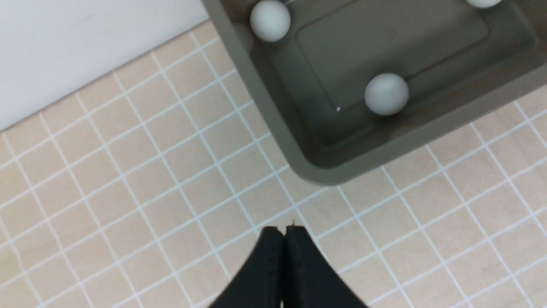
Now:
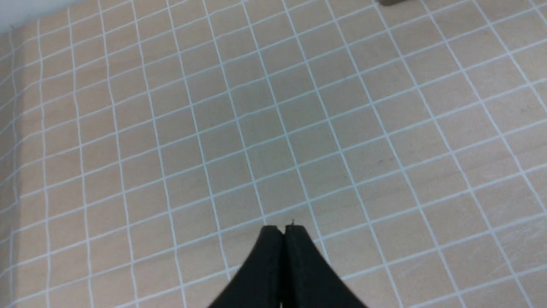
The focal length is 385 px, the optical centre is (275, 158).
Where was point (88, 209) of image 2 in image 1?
out of view
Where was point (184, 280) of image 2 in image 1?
out of view
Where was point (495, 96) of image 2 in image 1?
[457, 258]
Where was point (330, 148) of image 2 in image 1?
out of view
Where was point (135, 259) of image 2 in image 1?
out of view
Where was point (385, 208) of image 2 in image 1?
out of view
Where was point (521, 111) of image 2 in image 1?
[483, 272]
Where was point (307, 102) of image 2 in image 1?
hidden
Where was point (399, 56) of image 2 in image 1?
[356, 217]
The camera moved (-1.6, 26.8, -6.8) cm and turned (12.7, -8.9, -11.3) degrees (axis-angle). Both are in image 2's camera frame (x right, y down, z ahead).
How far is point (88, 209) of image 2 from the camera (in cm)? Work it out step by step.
Same point in image 1: out of view, so can't triangulate
Depth ≈ 42.9 cm
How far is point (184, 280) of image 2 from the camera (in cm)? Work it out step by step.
Same point in image 1: out of view, so can't triangulate
Depth ≈ 37.8 cm
